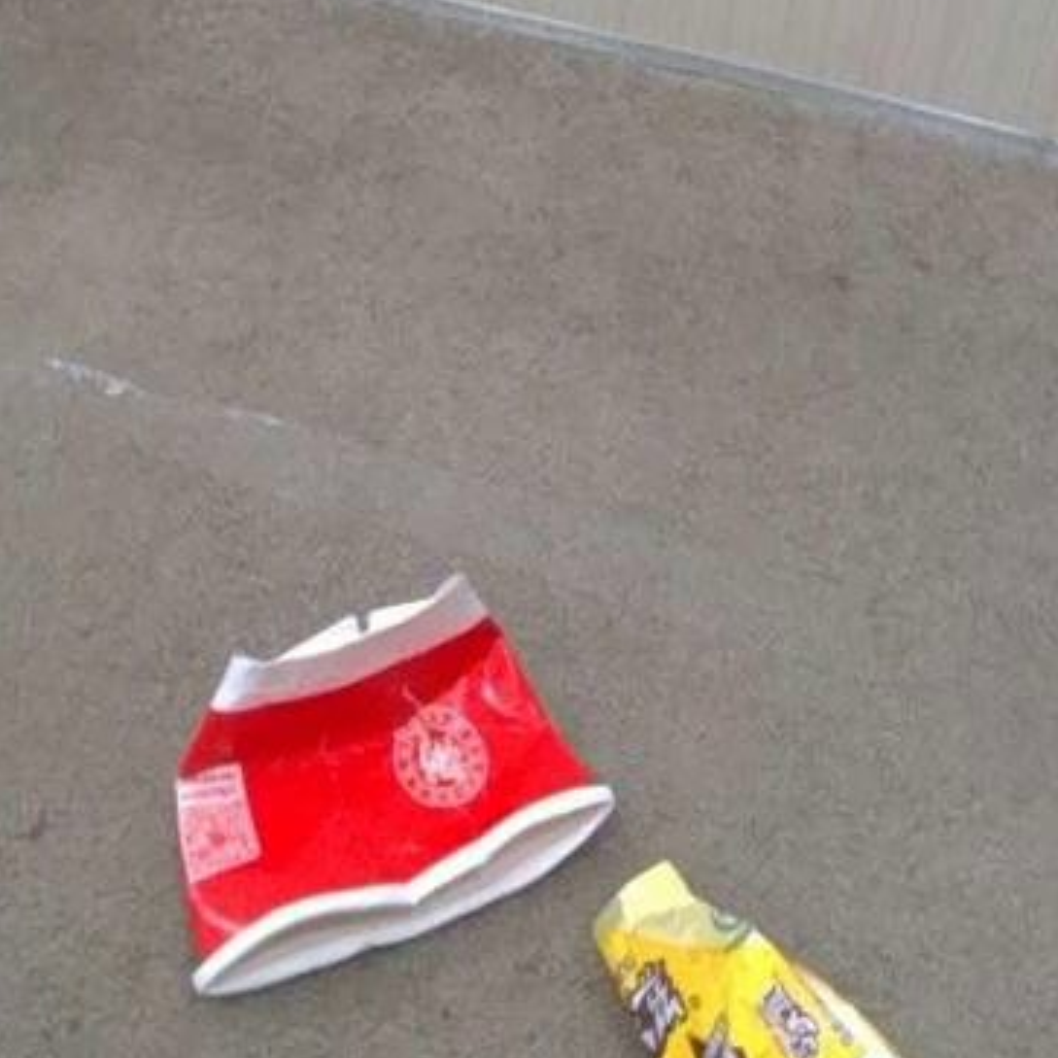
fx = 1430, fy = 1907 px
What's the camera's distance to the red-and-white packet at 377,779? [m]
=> Looks like 0.560 m.
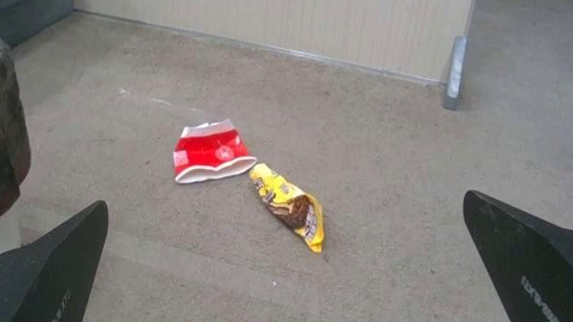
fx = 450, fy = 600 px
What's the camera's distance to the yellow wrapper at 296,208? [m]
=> Looks like 0.819 m.
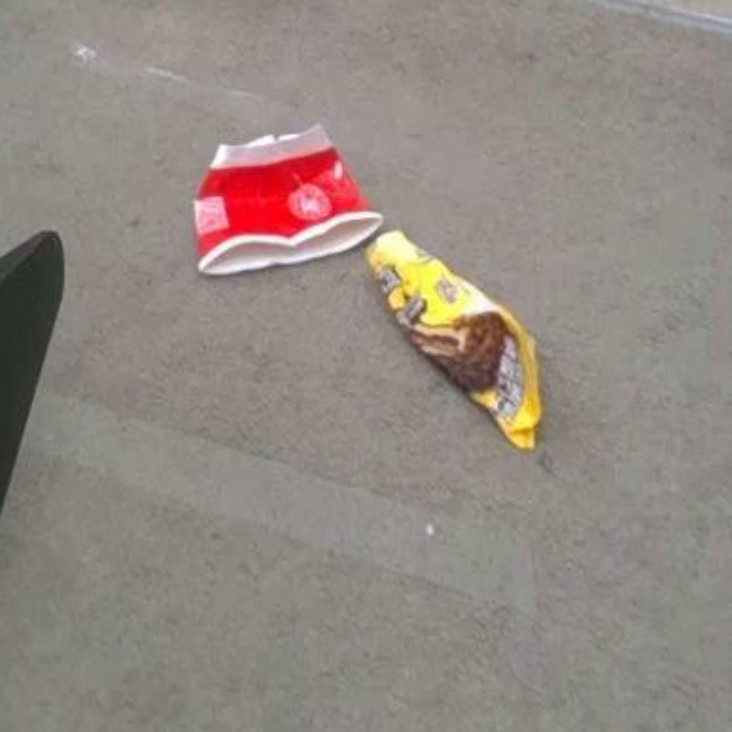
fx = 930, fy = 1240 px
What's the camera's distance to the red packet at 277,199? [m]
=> Looks like 0.854 m.
